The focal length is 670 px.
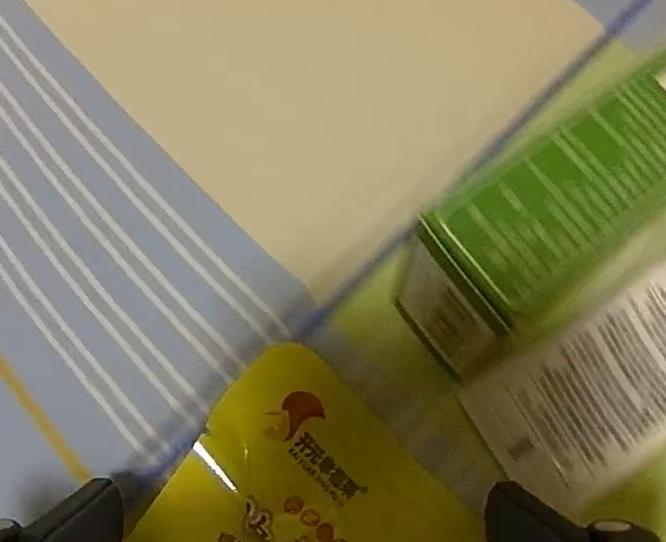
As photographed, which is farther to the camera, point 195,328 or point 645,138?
point 195,328

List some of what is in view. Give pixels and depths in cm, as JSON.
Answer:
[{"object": "checked tablecloth", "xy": [235, 32], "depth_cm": 20.4}, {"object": "green box", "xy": [593, 184], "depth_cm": 12.5}, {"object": "yellow snack pouch", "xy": [307, 524], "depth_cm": 14.1}]

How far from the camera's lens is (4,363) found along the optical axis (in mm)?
165

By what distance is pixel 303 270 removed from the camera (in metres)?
0.175

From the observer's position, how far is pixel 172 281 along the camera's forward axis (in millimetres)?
174

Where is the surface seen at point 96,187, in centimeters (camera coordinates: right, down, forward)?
(-6.7, -2.5, 18.3)

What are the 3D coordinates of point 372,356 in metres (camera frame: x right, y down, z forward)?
(0.010, 0.021, 0.168)

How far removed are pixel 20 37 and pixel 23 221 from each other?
7.4cm

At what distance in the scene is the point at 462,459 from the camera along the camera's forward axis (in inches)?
6.26

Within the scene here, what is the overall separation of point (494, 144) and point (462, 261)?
84 mm

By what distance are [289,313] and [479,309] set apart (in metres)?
0.064

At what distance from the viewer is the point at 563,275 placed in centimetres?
11.9

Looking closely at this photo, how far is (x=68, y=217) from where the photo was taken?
0.180 metres

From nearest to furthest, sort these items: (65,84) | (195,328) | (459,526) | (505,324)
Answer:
(505,324), (459,526), (195,328), (65,84)

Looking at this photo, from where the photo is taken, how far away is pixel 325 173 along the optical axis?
7.32 inches

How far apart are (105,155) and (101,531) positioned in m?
0.111

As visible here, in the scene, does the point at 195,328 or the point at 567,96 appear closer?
the point at 195,328

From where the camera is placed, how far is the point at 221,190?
18.3 centimetres
